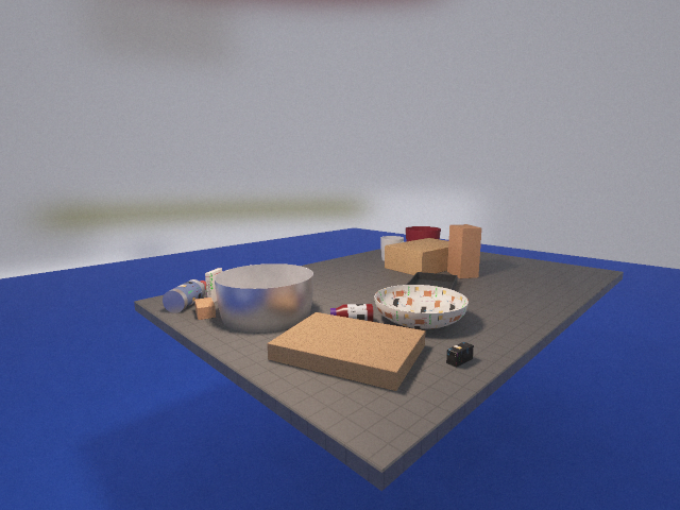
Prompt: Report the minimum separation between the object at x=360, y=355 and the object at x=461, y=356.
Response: 55 mm

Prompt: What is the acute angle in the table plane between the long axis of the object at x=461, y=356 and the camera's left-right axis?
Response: 38 degrees

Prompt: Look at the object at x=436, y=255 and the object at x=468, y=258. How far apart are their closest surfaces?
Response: 12 mm

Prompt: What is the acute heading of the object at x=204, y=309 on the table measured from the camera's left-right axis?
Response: 65 degrees

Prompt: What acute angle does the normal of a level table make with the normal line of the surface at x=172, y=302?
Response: 90 degrees

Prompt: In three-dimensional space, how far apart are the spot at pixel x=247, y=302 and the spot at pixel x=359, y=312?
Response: 258 mm

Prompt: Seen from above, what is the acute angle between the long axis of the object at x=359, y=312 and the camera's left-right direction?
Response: 4 degrees

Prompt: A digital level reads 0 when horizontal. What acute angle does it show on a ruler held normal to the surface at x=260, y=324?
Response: 11 degrees

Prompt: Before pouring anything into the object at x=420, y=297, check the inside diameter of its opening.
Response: 217 mm

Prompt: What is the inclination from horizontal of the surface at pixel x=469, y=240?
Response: 90 degrees

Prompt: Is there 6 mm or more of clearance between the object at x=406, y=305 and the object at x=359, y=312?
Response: yes

